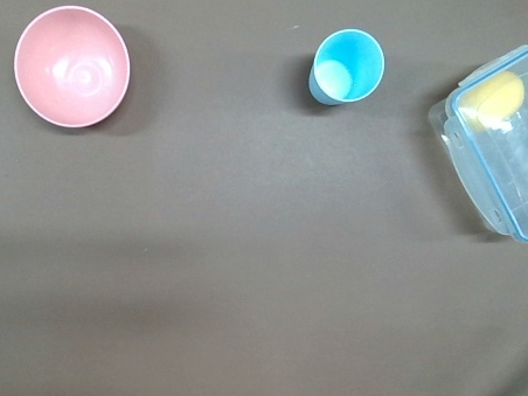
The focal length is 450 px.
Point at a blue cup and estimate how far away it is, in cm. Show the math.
Location: (347, 69)
Edge pixels: (346, 29), (346, 102)
Size in pixels = 102 - 29 = 73 px
Actual size ≈ 8.7 cm
Depth = focal length × actual size / size in pixels = 450 × 8.7 / 73 = 53.6 cm
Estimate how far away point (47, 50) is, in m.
0.54
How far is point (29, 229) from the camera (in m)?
0.60
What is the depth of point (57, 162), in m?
0.59
